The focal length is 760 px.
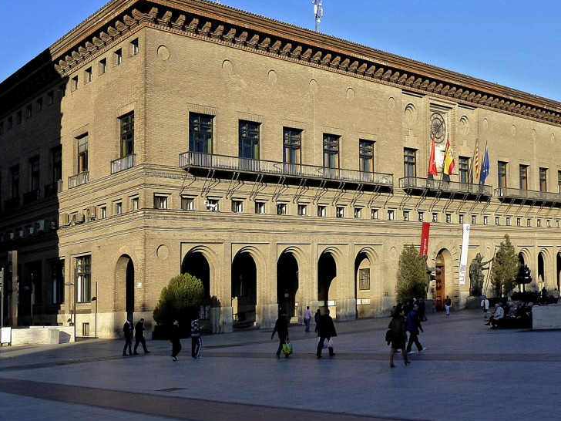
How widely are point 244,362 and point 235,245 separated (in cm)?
2121

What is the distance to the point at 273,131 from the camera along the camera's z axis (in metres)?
50.5

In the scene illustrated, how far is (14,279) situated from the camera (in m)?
46.7

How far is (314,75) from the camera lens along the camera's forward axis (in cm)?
5347

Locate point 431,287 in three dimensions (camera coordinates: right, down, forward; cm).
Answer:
(1220, 620, 6137)

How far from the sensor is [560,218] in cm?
7563

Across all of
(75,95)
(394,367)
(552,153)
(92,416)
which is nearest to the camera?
(92,416)

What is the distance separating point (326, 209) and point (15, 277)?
2086cm

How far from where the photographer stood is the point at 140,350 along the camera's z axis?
36685mm

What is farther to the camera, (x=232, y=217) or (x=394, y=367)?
(x=232, y=217)

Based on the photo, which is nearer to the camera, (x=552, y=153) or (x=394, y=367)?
(x=394, y=367)

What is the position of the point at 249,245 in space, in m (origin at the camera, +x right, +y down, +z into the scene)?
(-1.98, 2.23, 48.57)

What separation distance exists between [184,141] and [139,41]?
21.2ft

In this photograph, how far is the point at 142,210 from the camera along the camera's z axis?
43.9 metres

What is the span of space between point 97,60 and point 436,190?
91.2 ft

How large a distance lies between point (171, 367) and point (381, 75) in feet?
122

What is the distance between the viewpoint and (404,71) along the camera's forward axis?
5964cm

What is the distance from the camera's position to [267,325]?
1929 inches

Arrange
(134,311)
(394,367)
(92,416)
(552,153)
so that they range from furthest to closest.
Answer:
(552,153), (134,311), (394,367), (92,416)

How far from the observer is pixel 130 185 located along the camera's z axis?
45282mm

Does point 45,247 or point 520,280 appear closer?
point 520,280

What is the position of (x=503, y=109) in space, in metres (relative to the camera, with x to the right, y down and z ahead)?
(20.71, -9.34, 69.90)

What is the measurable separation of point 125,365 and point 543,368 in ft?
52.0
